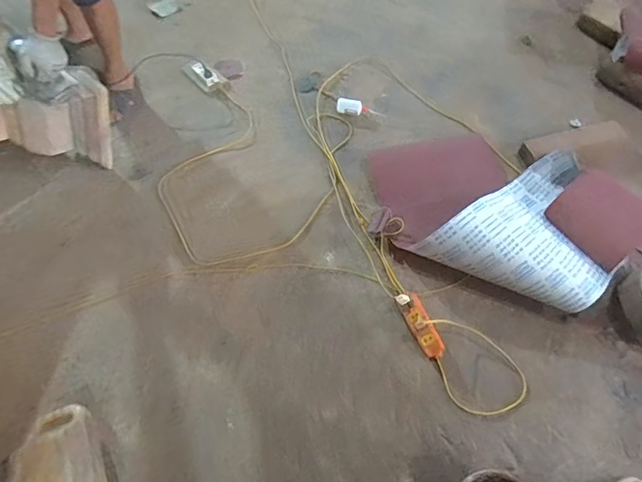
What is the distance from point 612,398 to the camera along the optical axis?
1254 mm

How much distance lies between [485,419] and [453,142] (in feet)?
3.20

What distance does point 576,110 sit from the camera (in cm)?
182.4

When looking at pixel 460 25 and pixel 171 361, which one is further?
pixel 460 25

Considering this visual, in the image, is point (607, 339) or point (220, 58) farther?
point (220, 58)

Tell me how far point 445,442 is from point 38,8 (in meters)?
1.58

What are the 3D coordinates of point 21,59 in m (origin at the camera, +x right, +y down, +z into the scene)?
(-0.809, -0.493, 1.329)

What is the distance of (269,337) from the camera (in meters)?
1.39

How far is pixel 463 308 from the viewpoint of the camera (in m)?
1.38

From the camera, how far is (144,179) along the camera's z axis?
1633 millimetres

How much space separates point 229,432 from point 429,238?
30.46 inches

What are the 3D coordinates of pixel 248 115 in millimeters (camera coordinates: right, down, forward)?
(-271, -474, 1768)

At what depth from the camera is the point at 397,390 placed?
1293 millimetres

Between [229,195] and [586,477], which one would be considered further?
[229,195]

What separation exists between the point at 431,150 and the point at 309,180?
49.1 cm

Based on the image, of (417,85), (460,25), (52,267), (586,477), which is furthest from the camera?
(460,25)

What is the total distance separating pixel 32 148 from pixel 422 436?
4.870 ft

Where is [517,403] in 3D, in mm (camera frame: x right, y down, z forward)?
(551, 457, 1248)

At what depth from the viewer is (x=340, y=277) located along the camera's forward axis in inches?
56.96

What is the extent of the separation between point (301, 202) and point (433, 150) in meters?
0.55

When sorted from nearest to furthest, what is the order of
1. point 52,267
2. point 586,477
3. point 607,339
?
point 586,477 < point 607,339 < point 52,267

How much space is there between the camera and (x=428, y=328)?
51.82 inches

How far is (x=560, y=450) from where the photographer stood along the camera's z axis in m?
1.20
